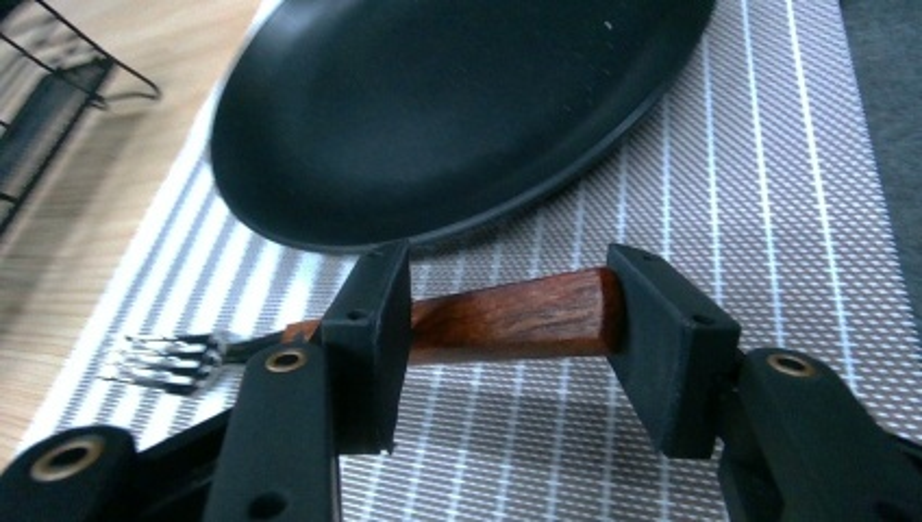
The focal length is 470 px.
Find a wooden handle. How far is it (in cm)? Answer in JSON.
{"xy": [546, 318], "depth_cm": 9.1}
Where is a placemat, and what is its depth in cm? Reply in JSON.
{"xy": [733, 188], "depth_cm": 13.5}
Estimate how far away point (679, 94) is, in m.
0.156
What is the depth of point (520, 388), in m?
0.131
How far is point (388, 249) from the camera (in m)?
0.101
